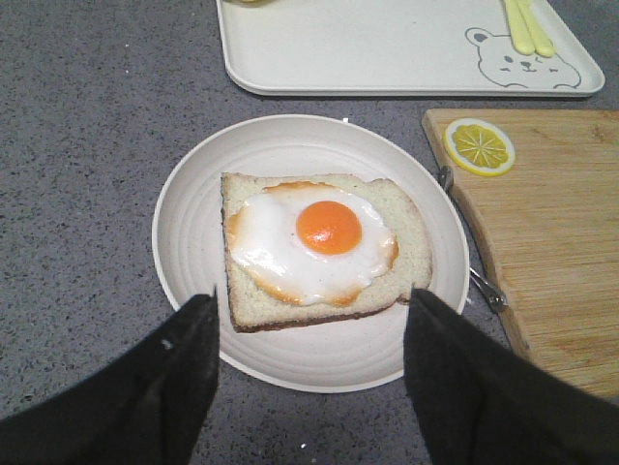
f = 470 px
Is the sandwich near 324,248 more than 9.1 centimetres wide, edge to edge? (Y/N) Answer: Y
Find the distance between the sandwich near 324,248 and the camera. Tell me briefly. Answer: About 29.1 centimetres.
